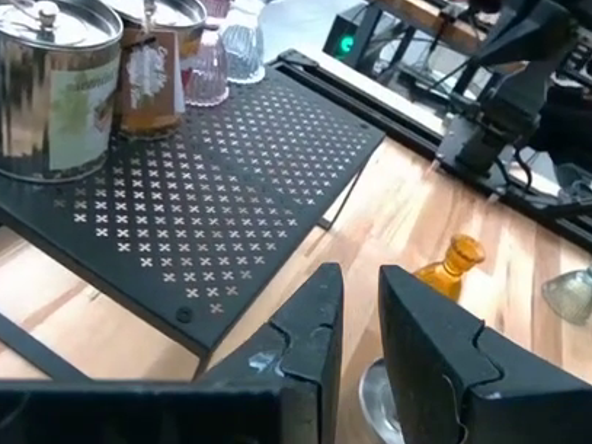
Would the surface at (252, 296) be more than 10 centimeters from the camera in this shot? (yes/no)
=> Yes
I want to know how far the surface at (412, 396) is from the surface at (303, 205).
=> My estimate is 28.1 centimeters.
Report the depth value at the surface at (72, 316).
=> Close to 38.6 centimeters.
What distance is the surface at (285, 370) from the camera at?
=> Around 6.2 centimeters.
